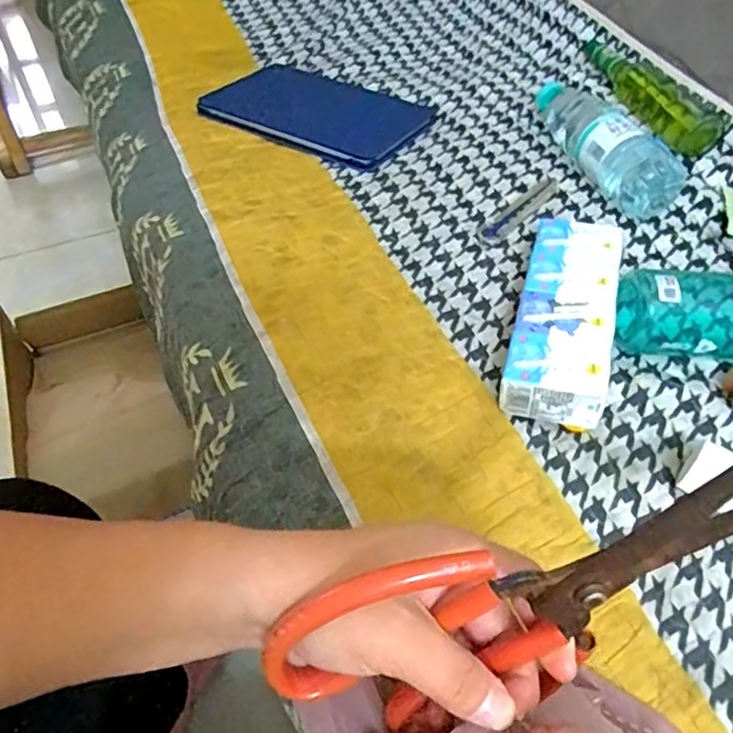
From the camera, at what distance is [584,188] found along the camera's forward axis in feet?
2.124

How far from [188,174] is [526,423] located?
17.10 inches

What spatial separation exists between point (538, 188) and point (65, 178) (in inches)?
44.40

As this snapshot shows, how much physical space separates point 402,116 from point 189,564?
0.652m

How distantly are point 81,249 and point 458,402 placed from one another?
100.2 centimetres

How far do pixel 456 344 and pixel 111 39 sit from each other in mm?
769

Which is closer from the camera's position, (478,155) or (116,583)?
(116,583)

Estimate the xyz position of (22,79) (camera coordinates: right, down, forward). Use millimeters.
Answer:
(-1237, -1032, 2190)

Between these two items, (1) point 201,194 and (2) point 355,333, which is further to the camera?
(1) point 201,194

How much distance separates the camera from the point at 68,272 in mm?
1135

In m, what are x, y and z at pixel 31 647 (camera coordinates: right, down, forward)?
(-0.136, 0.114, 0.247)

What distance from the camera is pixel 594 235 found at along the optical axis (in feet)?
1.783

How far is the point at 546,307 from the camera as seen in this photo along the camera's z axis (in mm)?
487

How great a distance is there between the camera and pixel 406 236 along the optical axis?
587 mm

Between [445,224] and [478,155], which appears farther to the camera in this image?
[478,155]

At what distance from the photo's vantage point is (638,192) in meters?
0.612

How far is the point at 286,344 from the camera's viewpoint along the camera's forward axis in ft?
1.591

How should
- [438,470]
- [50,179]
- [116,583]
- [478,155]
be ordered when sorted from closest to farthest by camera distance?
1. [116,583]
2. [438,470]
3. [478,155]
4. [50,179]

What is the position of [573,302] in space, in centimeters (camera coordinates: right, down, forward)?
(16.7, -5.2, 49.0)

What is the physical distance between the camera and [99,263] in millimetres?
1156

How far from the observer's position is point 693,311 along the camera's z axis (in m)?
0.546

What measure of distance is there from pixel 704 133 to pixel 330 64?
0.498 metres

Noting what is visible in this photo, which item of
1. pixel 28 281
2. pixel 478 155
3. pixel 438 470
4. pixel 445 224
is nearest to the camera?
pixel 438 470
